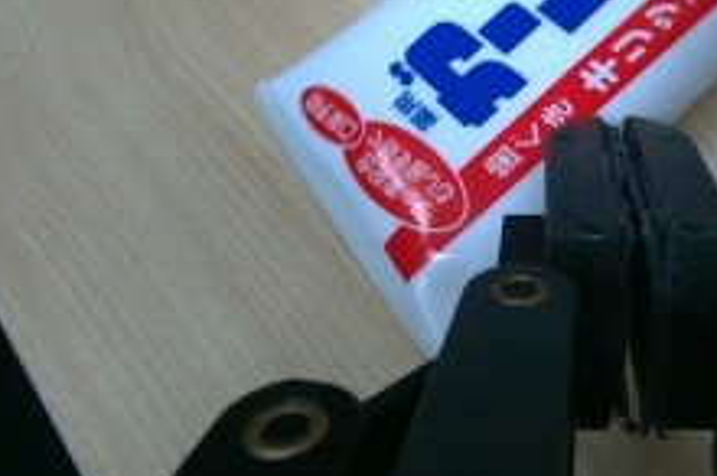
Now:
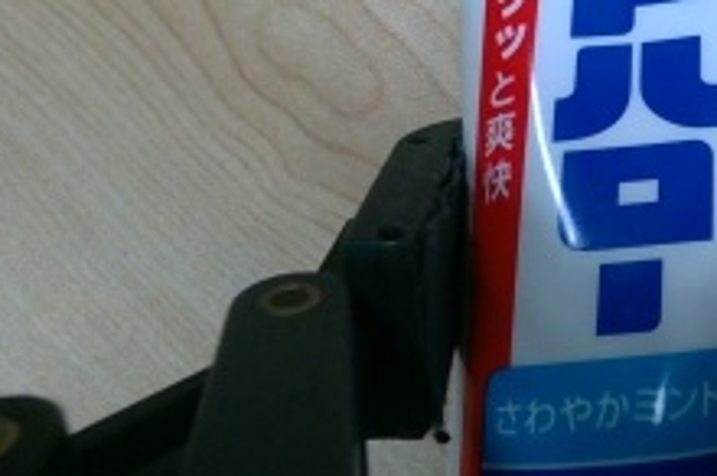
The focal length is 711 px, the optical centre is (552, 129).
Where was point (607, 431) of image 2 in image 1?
moved
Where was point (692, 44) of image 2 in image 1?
moved
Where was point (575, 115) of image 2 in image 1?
moved
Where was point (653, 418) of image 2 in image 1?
moved
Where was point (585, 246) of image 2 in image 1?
moved
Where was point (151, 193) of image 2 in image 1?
out of view
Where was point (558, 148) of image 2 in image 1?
moved
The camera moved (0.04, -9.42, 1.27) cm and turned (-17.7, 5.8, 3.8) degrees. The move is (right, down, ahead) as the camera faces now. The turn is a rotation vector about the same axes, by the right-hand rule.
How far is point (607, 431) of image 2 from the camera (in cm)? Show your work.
Same point in image 1: it moved, so can't triangulate
Depth ≈ 7.5 cm
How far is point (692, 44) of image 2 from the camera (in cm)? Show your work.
Same point in image 1: it moved, so can't triangulate
Depth ≈ 8.7 cm
